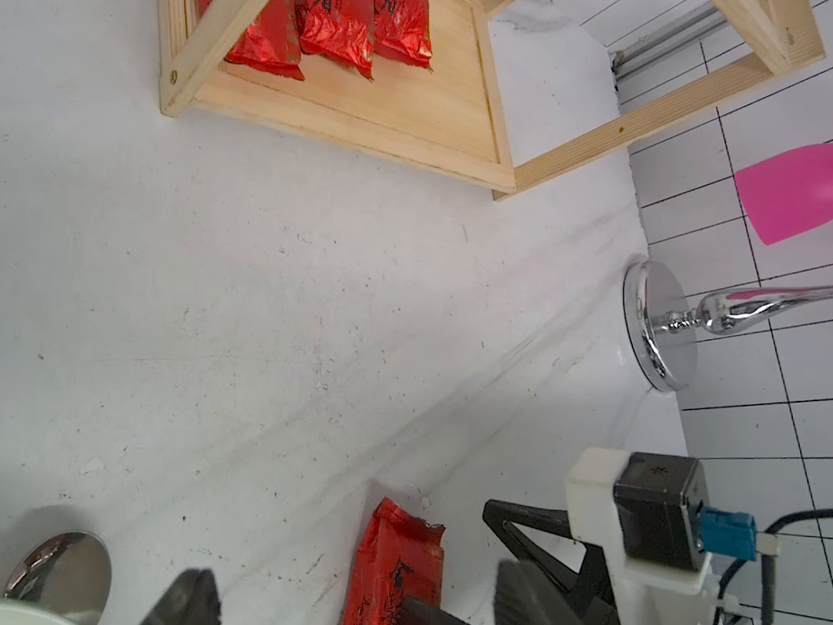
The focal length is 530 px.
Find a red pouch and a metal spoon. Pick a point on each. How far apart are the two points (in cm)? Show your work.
Red pouch: at (398, 561), depth ≈ 28.7 cm
Metal spoon: at (60, 577), depth ≈ 18.9 cm
Gap across the image ≈ 13.9 cm
Depth gap = 28.7 − 18.9 = 9.8 cm
Distance = √(gap across the image² + depth gap²) = √(13.9² + 9.8²) = 17.0 cm
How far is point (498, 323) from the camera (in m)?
0.442
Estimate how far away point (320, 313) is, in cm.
32.0
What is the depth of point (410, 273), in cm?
38.3
